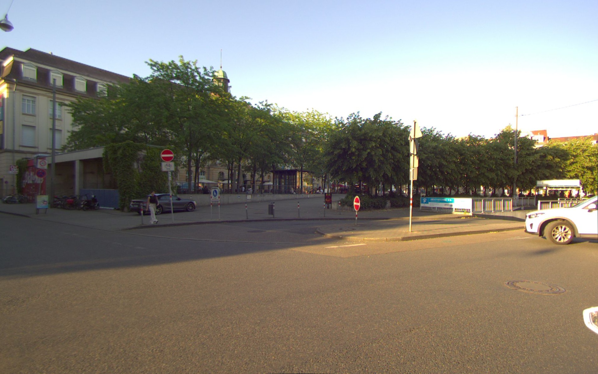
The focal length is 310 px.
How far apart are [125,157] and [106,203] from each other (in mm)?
4863

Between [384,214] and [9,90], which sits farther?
[9,90]

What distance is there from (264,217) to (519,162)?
31601 mm

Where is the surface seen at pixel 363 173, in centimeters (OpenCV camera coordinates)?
(486, -118, 2388)

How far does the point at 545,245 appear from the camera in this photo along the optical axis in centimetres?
909

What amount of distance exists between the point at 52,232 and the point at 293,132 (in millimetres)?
33358

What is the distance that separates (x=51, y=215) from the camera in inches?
759

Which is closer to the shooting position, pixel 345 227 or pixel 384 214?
pixel 345 227

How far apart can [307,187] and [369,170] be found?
40667 millimetres

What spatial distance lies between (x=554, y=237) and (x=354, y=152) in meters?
13.8

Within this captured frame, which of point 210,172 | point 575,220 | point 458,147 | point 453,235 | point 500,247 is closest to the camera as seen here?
point 500,247

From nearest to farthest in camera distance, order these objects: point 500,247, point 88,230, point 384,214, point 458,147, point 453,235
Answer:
point 500,247 < point 453,235 < point 88,230 < point 384,214 < point 458,147

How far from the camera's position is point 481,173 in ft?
111

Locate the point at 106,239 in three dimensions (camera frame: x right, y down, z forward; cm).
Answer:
(-638, 157, 1004)

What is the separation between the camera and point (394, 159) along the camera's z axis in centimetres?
2575

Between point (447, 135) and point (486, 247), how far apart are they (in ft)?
88.5

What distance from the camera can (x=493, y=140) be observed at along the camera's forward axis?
33382 millimetres

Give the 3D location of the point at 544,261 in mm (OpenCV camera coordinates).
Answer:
(5263, 1512, 6635)

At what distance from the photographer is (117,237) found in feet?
34.4

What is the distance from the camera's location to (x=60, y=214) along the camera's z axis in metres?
20.0

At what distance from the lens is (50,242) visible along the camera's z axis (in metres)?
9.31

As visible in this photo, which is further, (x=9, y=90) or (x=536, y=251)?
(x=9, y=90)

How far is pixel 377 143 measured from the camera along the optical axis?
2258 centimetres
